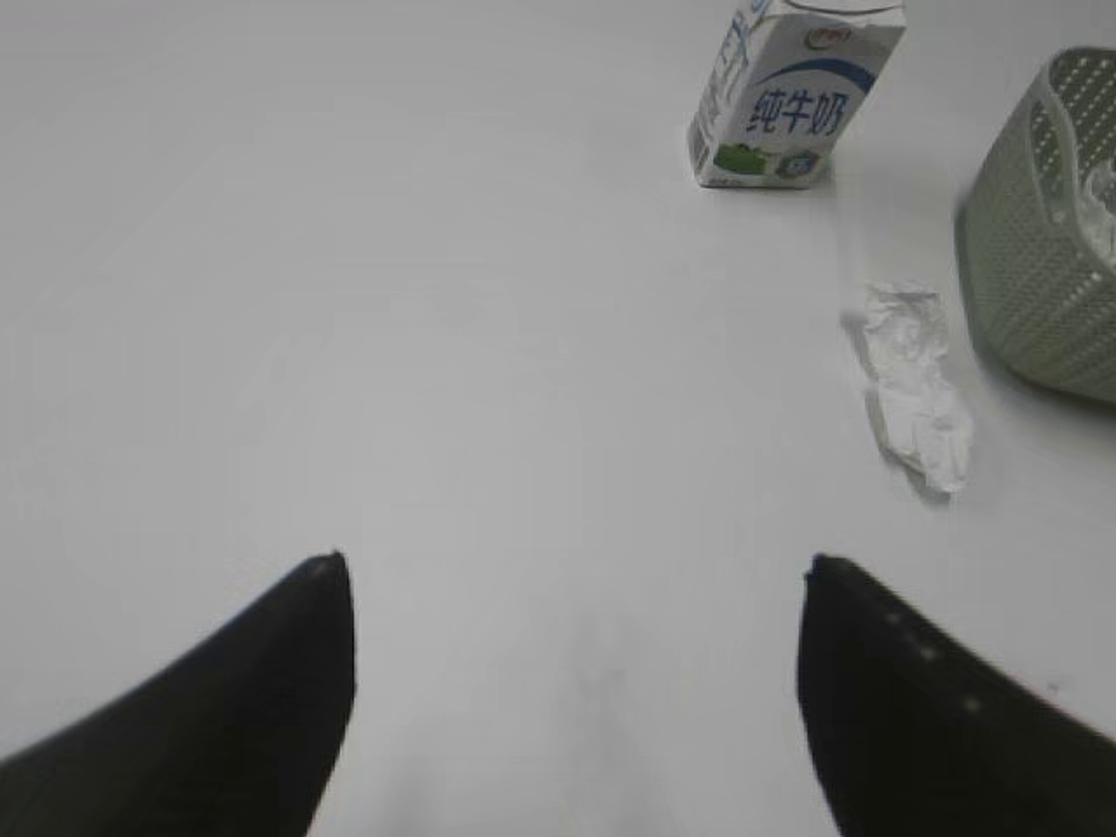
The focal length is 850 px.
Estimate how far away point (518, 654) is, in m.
0.329
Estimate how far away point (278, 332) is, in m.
0.376
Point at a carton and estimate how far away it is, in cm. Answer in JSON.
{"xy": [794, 98], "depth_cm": 40.6}
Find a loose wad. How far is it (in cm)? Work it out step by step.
Pixel: (914, 381)
Endpoints: (887, 289), (939, 494)
Size in the image = sqrt((939 - 887)**2 + (494 - 289)**2) = 211 px
Real size ~ 9.7 cm
Distance = focal length * real size / size in the image = 850 * 9.7 / 211 = 39.1 cm
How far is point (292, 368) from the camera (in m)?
0.369
